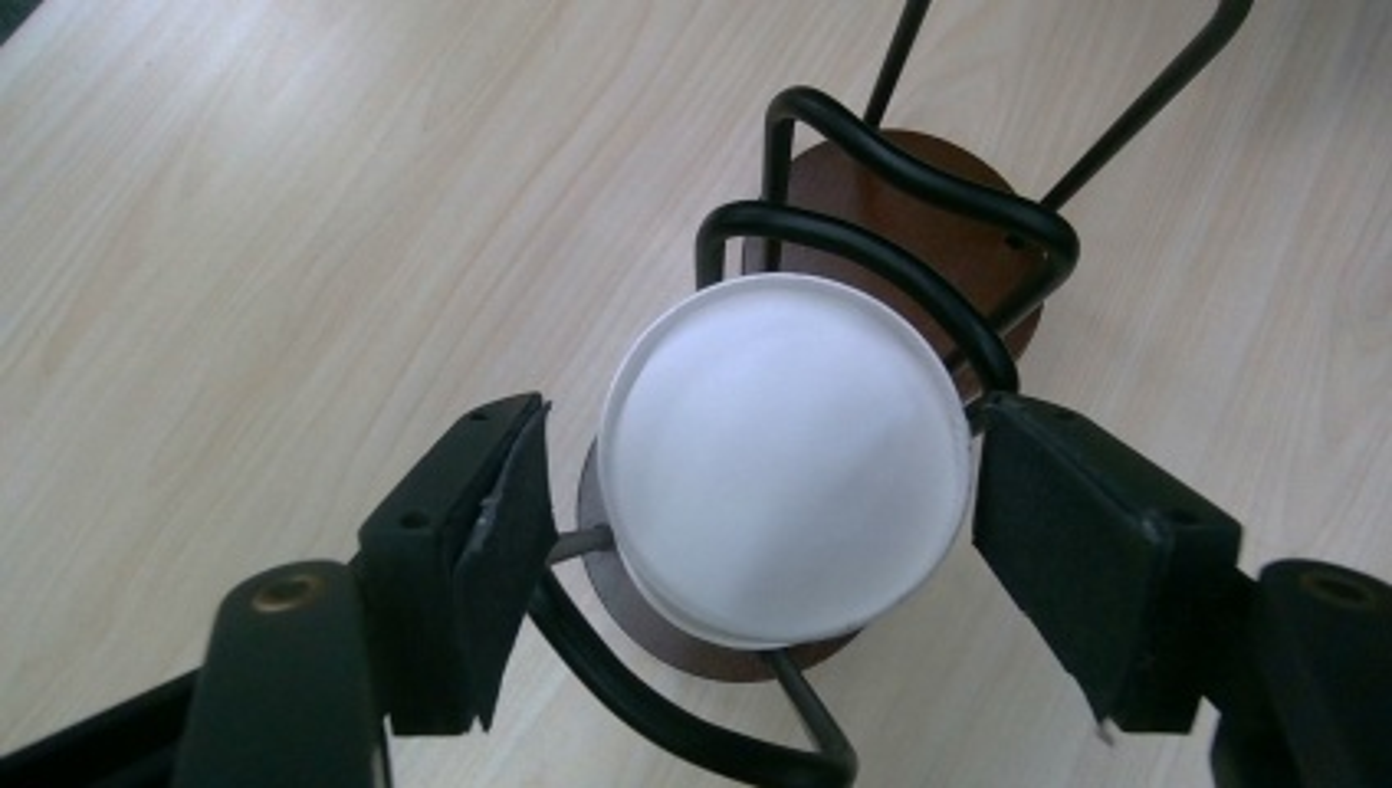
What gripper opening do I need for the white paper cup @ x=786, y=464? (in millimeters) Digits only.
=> 51
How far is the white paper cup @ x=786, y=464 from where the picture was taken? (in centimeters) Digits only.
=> 11.2
